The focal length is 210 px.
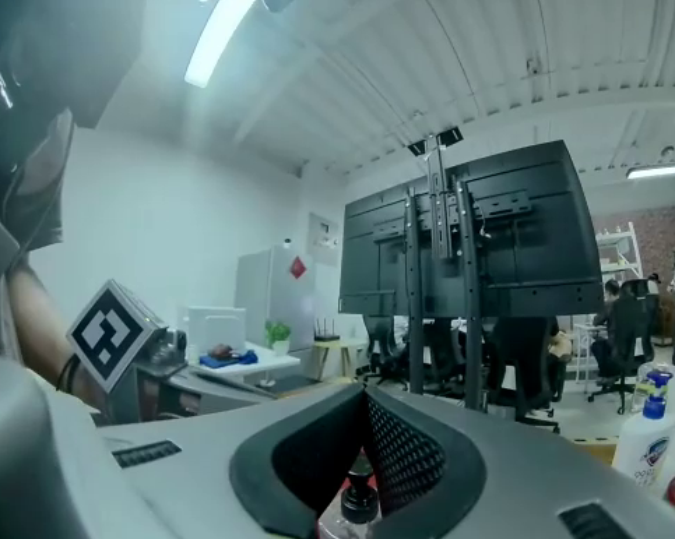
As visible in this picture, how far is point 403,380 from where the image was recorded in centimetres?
262.7

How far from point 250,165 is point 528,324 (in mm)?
3085

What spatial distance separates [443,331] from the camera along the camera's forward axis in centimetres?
178.1

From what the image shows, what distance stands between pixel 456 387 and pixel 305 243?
2.427 meters

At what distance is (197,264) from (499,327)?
8.410 feet

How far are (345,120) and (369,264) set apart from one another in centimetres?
193.4

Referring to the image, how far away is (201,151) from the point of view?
1.941 m

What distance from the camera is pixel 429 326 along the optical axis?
1870 millimetres

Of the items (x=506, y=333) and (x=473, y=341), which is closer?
(x=473, y=341)

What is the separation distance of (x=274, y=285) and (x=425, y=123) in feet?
7.709

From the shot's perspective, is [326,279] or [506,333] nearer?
[506,333]

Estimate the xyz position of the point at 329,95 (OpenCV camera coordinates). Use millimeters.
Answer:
(-130, -1739, 1804)

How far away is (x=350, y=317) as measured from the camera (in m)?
2.923

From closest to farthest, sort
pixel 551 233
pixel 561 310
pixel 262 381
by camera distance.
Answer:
1. pixel 561 310
2. pixel 551 233
3. pixel 262 381

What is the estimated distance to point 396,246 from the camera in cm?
102.2

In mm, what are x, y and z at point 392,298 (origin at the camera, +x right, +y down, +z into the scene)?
(255, 136, 968)

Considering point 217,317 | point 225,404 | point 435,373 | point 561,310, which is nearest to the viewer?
point 225,404

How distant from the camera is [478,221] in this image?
66.6 cm

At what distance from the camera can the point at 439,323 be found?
1.808 m

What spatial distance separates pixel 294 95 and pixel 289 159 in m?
0.998

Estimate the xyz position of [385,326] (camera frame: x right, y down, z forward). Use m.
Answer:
(0.631, 0.766, 2.737)

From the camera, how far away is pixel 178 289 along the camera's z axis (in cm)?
169.3

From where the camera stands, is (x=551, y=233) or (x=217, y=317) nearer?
(x=551, y=233)
